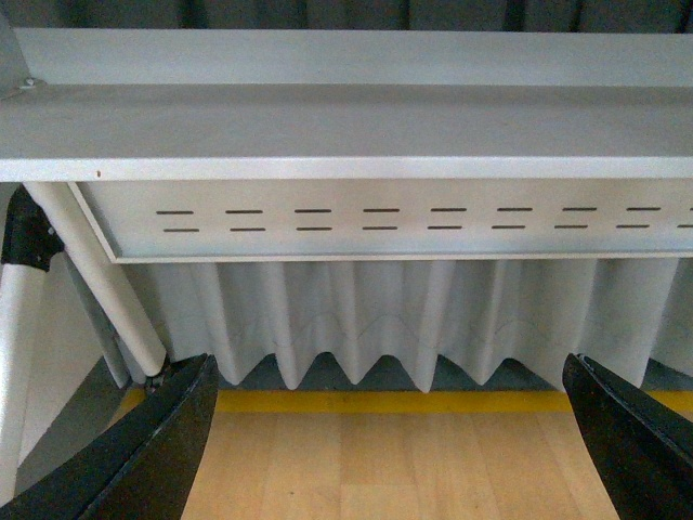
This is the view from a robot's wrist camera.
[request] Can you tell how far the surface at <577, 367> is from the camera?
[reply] Approximately 9.4cm.
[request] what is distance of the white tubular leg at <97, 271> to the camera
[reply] Approximately 56.1cm.
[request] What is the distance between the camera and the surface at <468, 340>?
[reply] Approximately 81.0cm.
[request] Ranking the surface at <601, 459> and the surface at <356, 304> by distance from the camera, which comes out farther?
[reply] The surface at <356, 304>.
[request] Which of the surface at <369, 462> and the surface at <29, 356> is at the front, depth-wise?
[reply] The surface at <29, 356>.
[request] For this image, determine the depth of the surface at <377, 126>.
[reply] Approximately 43.8cm.
